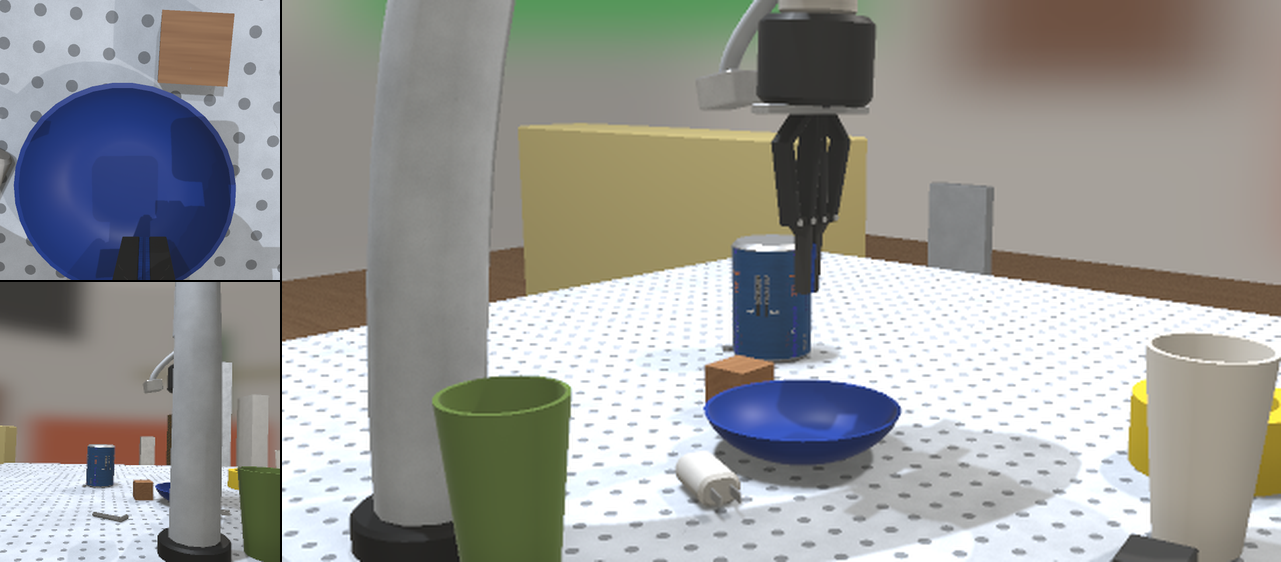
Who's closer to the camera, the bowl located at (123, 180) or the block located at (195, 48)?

block

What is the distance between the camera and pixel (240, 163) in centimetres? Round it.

24

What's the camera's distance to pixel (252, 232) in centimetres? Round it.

25

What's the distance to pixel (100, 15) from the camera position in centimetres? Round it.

23

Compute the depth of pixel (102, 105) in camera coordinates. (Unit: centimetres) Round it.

22

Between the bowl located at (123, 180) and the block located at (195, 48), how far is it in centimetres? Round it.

10

